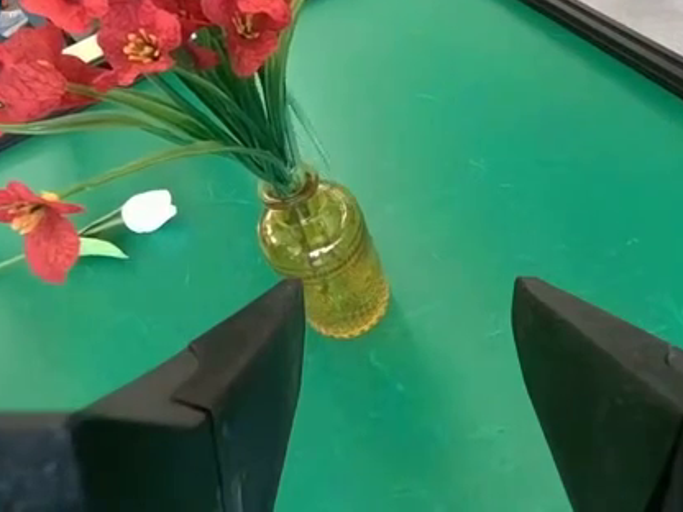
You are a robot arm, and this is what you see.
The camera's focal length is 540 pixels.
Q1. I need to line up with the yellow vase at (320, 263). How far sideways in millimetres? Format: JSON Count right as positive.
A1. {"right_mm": -31}

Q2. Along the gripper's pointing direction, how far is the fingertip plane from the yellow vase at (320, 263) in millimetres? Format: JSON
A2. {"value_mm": 171}

